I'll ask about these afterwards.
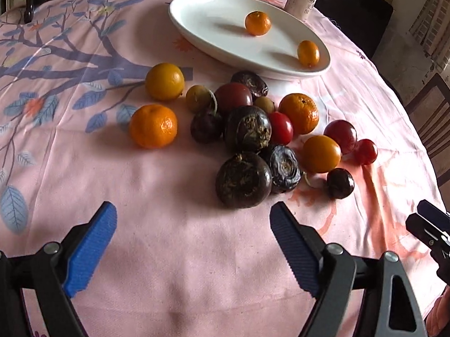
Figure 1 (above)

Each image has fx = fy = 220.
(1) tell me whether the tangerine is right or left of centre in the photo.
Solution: left
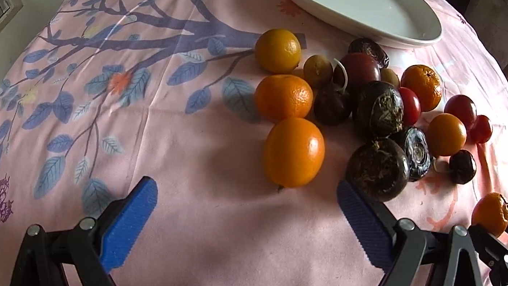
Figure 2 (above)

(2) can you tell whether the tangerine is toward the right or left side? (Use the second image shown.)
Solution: right
